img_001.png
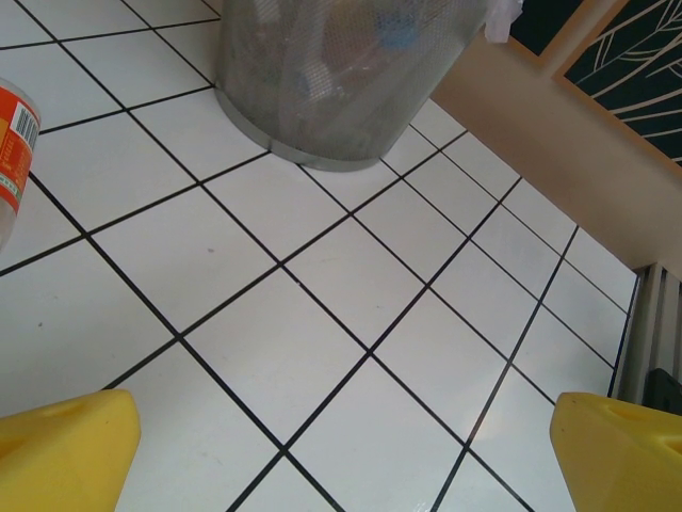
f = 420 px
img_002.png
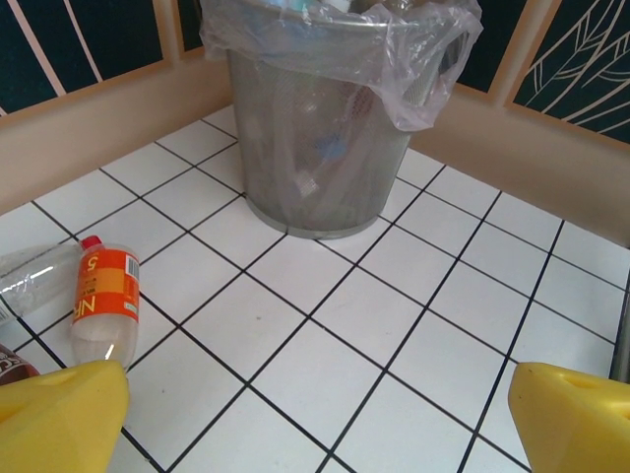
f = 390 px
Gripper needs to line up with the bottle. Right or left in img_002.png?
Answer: left
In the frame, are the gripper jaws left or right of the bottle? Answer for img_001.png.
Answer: right
